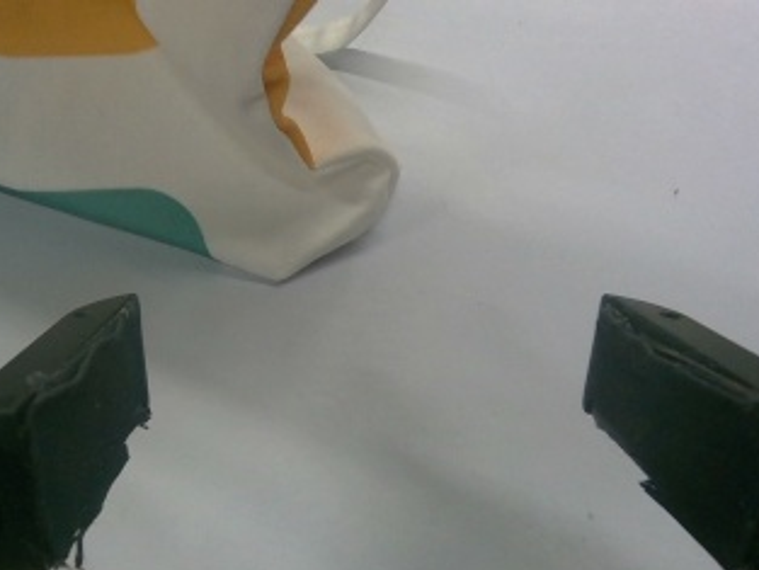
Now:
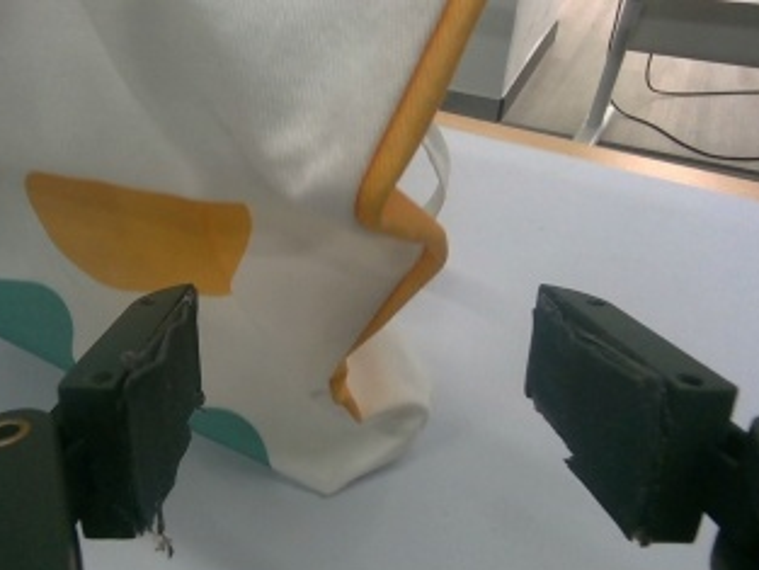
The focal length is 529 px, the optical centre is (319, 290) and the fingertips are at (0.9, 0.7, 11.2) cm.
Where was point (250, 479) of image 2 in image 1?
[185, 272]
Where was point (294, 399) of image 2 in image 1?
[219, 126]
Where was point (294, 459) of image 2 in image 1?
[236, 240]
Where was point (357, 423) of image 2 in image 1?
[309, 169]
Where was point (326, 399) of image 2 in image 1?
[261, 114]
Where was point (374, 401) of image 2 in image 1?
[328, 141]
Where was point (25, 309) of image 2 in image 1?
out of view
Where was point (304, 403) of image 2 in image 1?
[231, 126]
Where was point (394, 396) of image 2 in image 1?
[352, 135]
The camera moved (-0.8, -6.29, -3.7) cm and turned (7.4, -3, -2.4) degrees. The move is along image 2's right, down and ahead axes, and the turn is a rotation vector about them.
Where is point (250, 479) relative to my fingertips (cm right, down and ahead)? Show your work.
Match in image 1: (185, 272)
Lens distortion: small
Corrected for the turn = (185, 272) rotated by (-7.4, 3, 2.4) degrees = (213, 335)
Disparity in y = 335 - 479 = -144 px
Pixels from centre = 335 - 290 = 45 px
Depth = (focal length · move down - pixels from centre · move ahead) / disparity = (529 · (-6.29) - 45 · (-3.7)) / (-144) = (-3327.41 - (-166.5)) / (-144) = -3160.91 / (-144) = 22.0 cm
Right of the camera = (x - centre x) · depth / focal length = (250 - 319) · 22.0 / 529 = -2.9 cm
Down from the camera = (y - centre y) · depth / focal length = (479 - 290) · 22.0 / 529 = 7.9 cm
Offset = (right, down, depth) - fingertips = (-2.9, 7.9, 22.0) - (0.9, 0.7, 11.2) = (-3.8, 7.2, 10.8) cm
If I closed now, would that point be between the fingertips? no
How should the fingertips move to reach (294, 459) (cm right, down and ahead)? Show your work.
Match in image 1: (236, 240)
Lens distortion: small
Corrected for the turn = (236, 240) rotated by (-7.4, 3, 2.4) degrees = (265, 306)
Disparity in y = 306 - 459 = -153 px
Pixels from centre = 306 - 290 = 16 px
Depth = (focal length · move down - pixels from centre · move ahead) / disparity = (529 · (-6.29) - 16 · (-3.7)) / (-153) = (-3327.41 - (-59.2)) / (-153) = -3268.21 / (-153) = 21.4 cm
Right of the camera = (x - centre x) · depth / focal length = (294 - 319) · 21.4 / 529 = -1.0 cm
Down from the camera = (y - centre y) · depth / focal length = (459 - 290) · 21.4 / 529 = 6.8 cm
Offset = (right, down, depth) - fingertips = (-1.0, 6.8, 21.4) - (0.9, 0.7, 11.2) = (-1.9, 6.1, 10.2) cm
If I closed now, would that point be between the fingertips? no
